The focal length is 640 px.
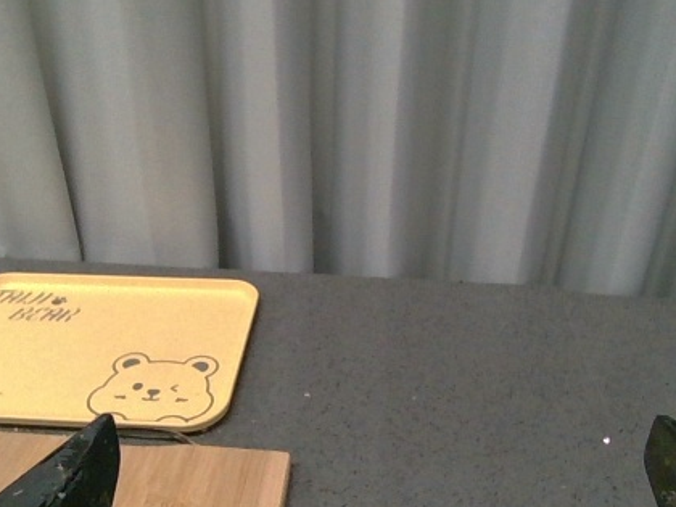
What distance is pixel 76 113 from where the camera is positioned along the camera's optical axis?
67.5 centimetres

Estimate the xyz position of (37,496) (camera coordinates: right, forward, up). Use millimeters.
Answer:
(-37, 76, -30)

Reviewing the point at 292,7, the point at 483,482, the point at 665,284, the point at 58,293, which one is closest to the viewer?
the point at 483,482

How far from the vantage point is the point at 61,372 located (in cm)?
56.3

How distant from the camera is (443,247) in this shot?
0.759 m

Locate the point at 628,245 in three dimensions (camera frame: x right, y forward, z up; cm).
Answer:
(31.2, 69.9, 0.8)

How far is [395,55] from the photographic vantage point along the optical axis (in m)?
0.631

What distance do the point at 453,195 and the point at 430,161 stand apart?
50 mm

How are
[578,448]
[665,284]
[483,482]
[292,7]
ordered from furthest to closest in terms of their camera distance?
1. [665,284]
2. [292,7]
3. [578,448]
4. [483,482]

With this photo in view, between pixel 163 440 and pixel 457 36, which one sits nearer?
pixel 163 440

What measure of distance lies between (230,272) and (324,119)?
8.07 inches

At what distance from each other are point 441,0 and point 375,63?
8.4cm

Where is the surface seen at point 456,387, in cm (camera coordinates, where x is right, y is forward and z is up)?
(10.3, 55.9, -11.7)

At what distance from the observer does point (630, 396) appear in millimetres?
553

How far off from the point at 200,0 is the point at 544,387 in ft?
1.597

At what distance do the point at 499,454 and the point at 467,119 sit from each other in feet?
1.166

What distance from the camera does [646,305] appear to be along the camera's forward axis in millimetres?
693

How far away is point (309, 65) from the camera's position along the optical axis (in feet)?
2.162

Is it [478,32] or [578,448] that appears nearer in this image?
[578,448]

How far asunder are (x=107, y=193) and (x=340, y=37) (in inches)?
12.03

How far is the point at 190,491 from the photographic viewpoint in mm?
429

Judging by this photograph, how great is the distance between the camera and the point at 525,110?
0.647 m

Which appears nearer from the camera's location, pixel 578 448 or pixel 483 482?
pixel 483 482
